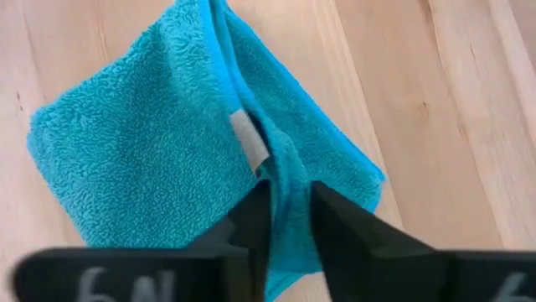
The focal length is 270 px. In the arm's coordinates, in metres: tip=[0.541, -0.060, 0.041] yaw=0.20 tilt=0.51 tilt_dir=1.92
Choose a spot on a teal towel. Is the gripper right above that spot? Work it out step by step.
Teal towel: pixel (143, 151)
Spot straight below the gripper: (292, 198)
Gap right in the picture ≈ -0.070 m
Gap up in the picture ≈ 0.021 m
Picture right, in the arm's axes = (cos(yaw), sin(yaw)) = (cos(0.20), sin(0.20)) = (0.980, 0.199)
Picture up, in the arm's axes = (-sin(yaw), cos(yaw)) = (-0.199, 0.980)
Move = gap right × picture right + gap up × picture up = -0.070 × (0.980, 0.199) + 0.021 × (-0.199, 0.980) = (-0.073, 0.007) m
Target = tip + move = (0.541, -0.060) + (-0.073, 0.007) = (0.468, -0.053) m
Distance to move = √((-0.073)² + 0.007²) = 0.073 m
Lined up (within 0.02 m)? 0.073 ≥ 0.02, so no
